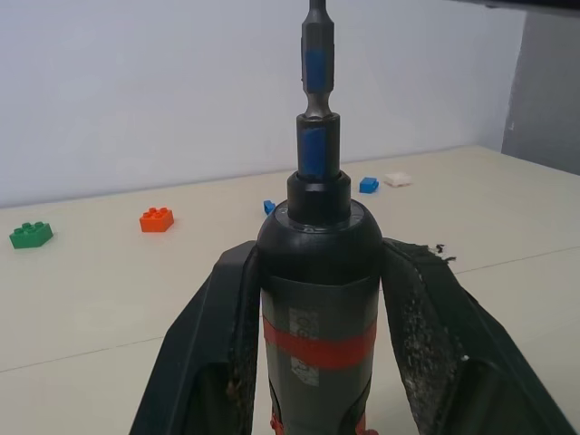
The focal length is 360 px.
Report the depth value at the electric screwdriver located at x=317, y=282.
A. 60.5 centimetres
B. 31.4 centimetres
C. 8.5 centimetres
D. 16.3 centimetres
C. 8.5 centimetres
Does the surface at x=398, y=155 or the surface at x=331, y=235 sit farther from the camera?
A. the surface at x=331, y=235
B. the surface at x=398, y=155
B. the surface at x=398, y=155
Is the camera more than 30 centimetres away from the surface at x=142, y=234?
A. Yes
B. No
A. Yes
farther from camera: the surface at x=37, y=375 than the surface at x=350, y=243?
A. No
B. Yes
B. Yes
